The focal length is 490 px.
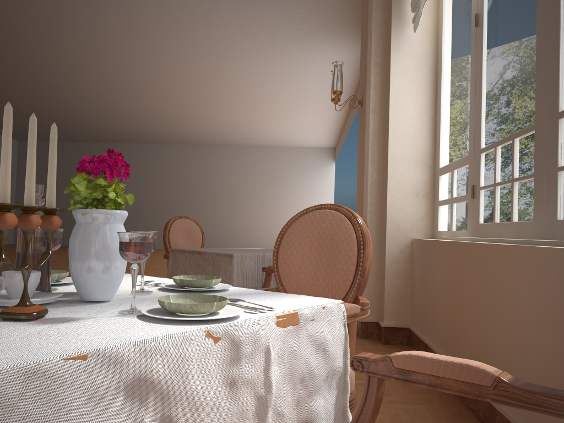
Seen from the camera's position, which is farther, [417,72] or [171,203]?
[171,203]

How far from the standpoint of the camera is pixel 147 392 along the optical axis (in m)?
0.64

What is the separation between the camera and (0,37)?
8383mm

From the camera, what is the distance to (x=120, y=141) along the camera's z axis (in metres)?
18.4

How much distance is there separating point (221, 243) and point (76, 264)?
1762cm

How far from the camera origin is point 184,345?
691 millimetres

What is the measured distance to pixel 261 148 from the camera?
18.4 m

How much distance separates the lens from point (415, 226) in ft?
12.0

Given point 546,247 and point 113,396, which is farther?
point 546,247

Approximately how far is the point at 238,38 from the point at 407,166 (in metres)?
5.42

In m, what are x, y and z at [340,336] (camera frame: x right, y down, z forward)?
(0.13, 0.25, 1.04)

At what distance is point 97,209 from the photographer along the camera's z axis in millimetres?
907

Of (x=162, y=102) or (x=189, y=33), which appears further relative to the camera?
(x=162, y=102)

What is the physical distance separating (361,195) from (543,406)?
11.1ft

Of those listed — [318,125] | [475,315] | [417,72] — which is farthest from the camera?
[318,125]

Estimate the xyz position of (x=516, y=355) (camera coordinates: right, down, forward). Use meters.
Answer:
(0.88, 0.52, 1.84)

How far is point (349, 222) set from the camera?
167 centimetres

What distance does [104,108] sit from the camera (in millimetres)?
13295

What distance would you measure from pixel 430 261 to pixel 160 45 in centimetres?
704

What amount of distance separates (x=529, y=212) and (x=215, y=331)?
182 cm

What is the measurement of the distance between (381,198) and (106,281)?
316cm

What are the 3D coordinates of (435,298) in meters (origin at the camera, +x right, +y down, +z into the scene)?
(0.94, 0.49, 2.98)

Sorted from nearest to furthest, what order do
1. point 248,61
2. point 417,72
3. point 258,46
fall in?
1. point 417,72
2. point 258,46
3. point 248,61
